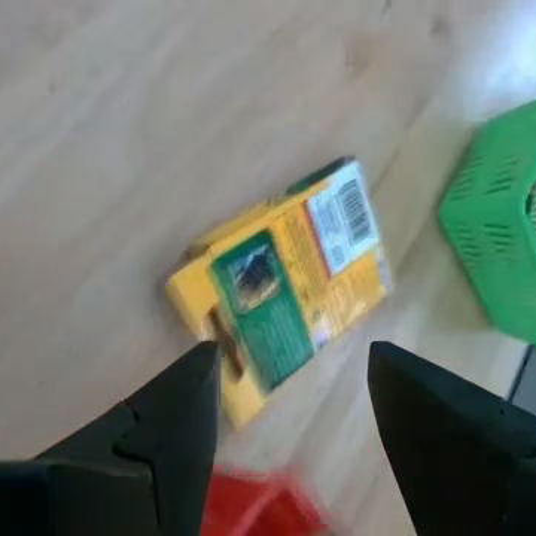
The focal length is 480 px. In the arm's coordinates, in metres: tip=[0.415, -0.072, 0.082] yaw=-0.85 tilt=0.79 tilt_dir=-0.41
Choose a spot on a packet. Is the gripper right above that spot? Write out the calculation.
Packet: at (285, 291)
Spot straight below the gripper: (129, 321)
Offset right in the picture ≈ 0.063 m
Offset up in the picture ≈ 0.008 m
Picture right, in the arm's axes = (cos(yaw), sin(yaw)) = (cos(-0.85), sin(-0.85)) = (0.660, -0.751)
Picture up, in the arm's axes = (-sin(yaw), cos(yaw)) = (0.751, 0.660)
Move = offset right × picture right + offset up × picture up = 0.063 × (0.660, -0.751) + 0.008 × (0.751, 0.660) = (0.048, -0.042) m
New position = tip + move = (0.415, -0.072) + (0.048, -0.042) = (0.463, -0.114) m
Length of the move = √(0.048² + (-0.042)²) = 0.064 m
Lined up (within 0.02 m)? 0.064 ≥ 0.02, so no
